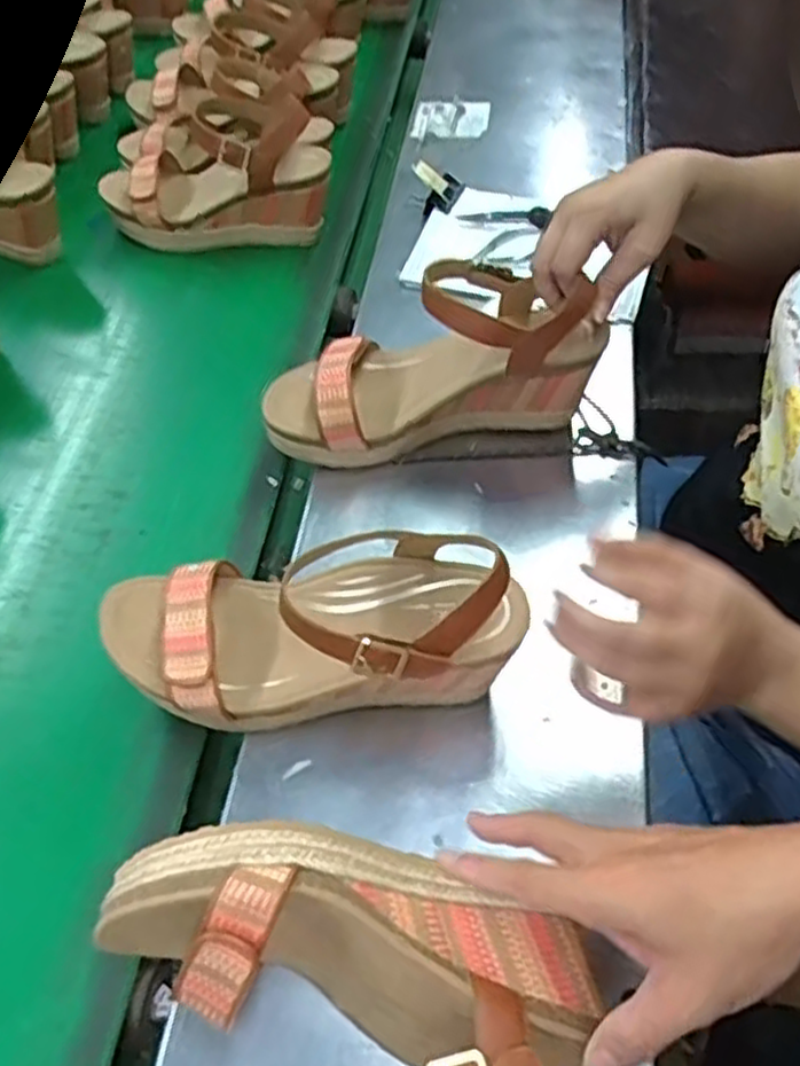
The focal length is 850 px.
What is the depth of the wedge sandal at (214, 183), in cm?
83.7
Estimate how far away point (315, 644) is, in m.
0.464
